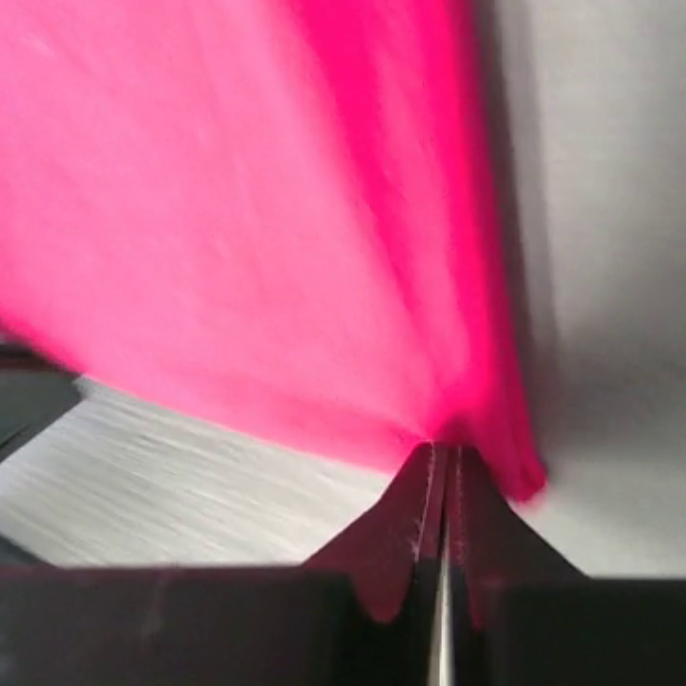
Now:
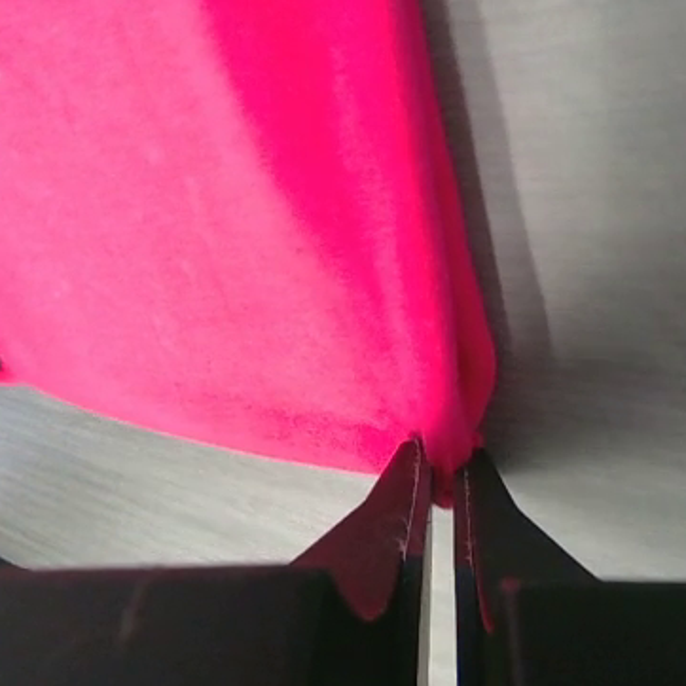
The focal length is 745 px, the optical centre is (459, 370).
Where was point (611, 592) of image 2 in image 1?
on the gripper
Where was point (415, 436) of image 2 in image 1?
moved
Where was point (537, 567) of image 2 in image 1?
on the gripper
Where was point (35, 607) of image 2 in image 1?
on the gripper
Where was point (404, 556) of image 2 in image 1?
on the gripper
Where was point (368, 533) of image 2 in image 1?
on the gripper
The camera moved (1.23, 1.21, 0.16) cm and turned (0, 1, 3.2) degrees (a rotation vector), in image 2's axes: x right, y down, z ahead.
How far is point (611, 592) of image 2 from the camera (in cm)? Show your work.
In image 1: it moves with the camera, so can't triangulate
Depth by eye: about 3.5 cm
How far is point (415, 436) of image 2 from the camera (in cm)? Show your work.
In image 1: it moved, so can't triangulate
Depth by eye: about 14.4 cm
